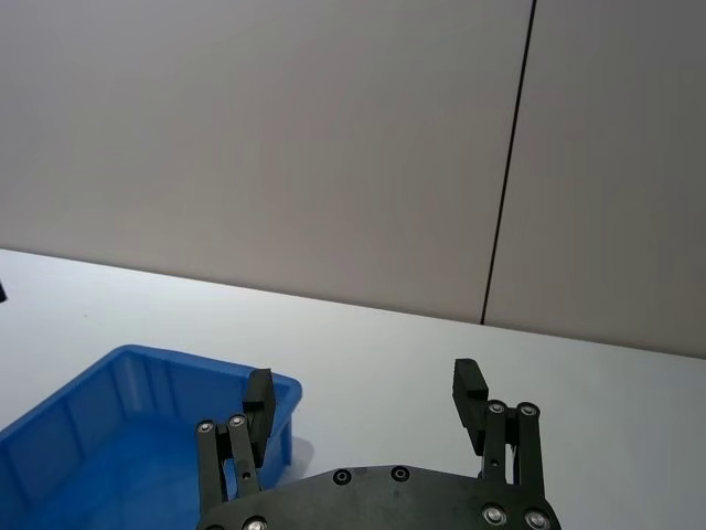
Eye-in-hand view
I want the one farther from the camera, point x=438, y=186 or point x=149, y=243.
Answer:
point x=149, y=243
depth from camera for point x=217, y=42
Measure in cm. Roughly is fine. Digits only.
Answer:
53
Need to know if point x=110, y=374 is further from the camera than point x=608, y=375. True or false?
Answer:
False.
Estimate the distance between the camera and point x=189, y=88. Measure in cm. Roughly is fine. Digits only.
Answer:
56
